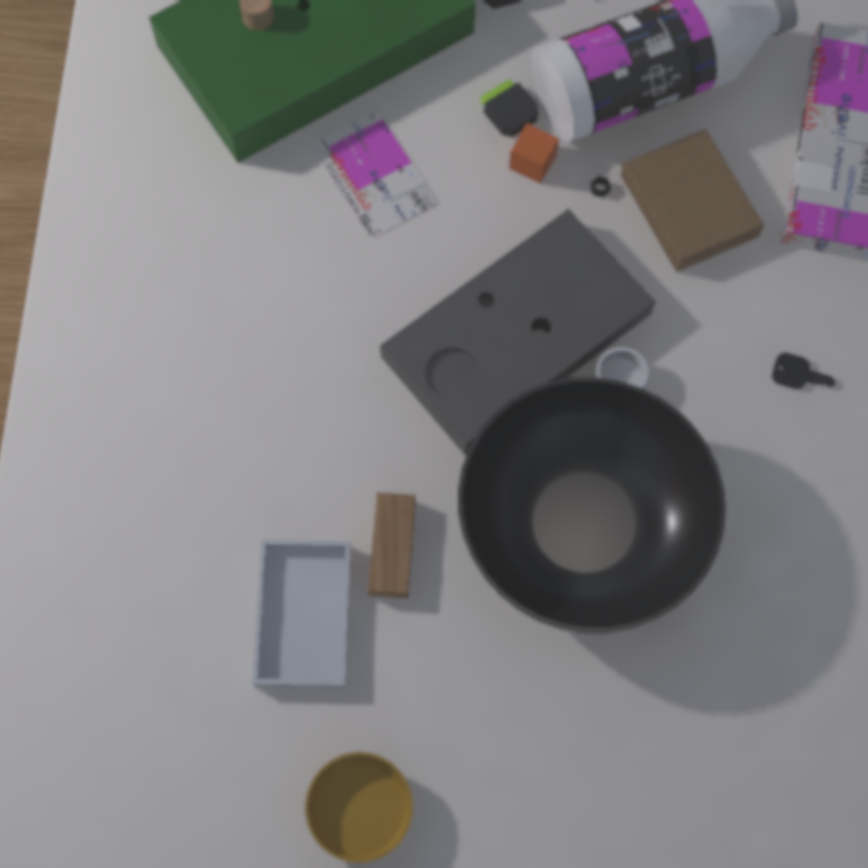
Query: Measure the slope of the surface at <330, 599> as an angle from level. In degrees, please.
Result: 0
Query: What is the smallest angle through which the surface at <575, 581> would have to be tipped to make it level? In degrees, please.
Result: 8
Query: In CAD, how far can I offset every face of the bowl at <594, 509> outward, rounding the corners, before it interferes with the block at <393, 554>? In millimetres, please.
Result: 36
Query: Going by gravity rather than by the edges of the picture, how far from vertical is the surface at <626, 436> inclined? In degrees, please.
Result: 48
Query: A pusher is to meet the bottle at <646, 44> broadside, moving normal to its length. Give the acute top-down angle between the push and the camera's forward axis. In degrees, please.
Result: 23
